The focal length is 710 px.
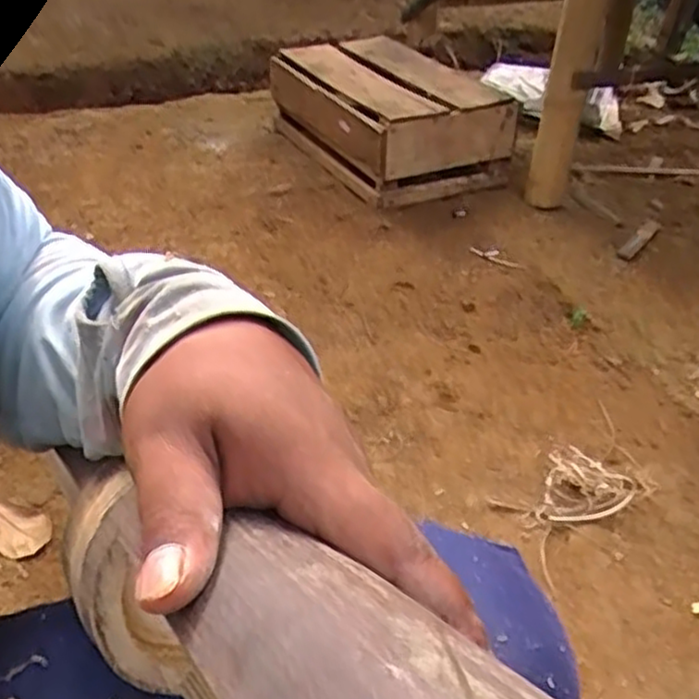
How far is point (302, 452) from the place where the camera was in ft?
0.72

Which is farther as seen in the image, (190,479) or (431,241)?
(431,241)

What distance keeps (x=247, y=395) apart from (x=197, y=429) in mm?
19

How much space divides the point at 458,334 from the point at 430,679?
1098mm

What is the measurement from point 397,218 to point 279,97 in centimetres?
56.2

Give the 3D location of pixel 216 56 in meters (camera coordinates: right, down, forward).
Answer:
(-0.481, -1.060, 2.589)

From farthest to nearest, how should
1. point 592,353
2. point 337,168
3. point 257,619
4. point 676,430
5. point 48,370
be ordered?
point 337,168, point 592,353, point 676,430, point 48,370, point 257,619

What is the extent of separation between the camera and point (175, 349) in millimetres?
246

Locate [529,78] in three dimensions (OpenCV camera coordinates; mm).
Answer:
(530, -800, 2106)

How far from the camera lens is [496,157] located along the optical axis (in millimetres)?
1631

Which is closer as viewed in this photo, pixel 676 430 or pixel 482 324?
pixel 676 430

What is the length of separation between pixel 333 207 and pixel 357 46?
55.1cm

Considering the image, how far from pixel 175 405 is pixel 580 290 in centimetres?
118.2

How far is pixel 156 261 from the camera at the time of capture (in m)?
0.30

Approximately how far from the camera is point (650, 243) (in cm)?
143.4

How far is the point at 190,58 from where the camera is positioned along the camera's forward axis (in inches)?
99.19

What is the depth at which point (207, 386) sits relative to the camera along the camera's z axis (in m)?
0.23

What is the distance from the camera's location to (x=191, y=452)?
0.22 m

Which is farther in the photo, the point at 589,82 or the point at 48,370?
the point at 589,82

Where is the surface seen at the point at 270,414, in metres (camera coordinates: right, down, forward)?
(-0.025, 0.021, 0.226)

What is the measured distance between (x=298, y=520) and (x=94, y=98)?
2.61 metres

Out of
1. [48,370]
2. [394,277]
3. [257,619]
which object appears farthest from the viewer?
[394,277]

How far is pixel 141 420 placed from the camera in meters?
0.23
